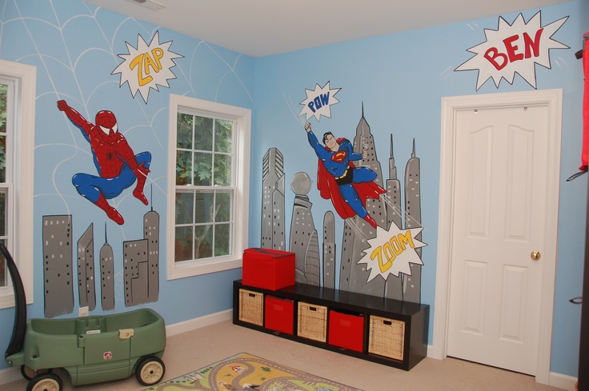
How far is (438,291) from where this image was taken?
12.3 feet

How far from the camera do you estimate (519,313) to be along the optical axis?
3.47 metres

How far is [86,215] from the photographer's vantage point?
3541 millimetres

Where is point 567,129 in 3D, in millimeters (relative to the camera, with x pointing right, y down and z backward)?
(1819, -437, -3205)

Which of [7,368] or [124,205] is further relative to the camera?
[124,205]

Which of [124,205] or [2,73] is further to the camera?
[124,205]

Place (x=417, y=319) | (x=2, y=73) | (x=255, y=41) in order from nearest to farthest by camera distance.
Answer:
(x=2, y=73)
(x=417, y=319)
(x=255, y=41)

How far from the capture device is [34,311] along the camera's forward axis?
10.7ft

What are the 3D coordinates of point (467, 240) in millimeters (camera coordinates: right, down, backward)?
(1330, 344, -3697)

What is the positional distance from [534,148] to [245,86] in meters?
2.67

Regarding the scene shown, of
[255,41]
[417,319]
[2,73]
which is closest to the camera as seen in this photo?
[2,73]

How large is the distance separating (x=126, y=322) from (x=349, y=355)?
1719mm

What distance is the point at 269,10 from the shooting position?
3.53m

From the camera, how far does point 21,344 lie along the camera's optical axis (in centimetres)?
297

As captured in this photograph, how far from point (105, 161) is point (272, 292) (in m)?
1.75

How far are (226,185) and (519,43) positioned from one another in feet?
9.11

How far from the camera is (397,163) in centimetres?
394

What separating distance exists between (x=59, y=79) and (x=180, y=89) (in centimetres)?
102

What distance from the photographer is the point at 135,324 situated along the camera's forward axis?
3568mm

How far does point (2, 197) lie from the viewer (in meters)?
3.18

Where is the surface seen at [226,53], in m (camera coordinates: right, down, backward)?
(-0.64, -1.34, -4.54)

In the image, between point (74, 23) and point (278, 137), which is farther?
point (278, 137)

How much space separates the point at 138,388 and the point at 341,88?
286cm
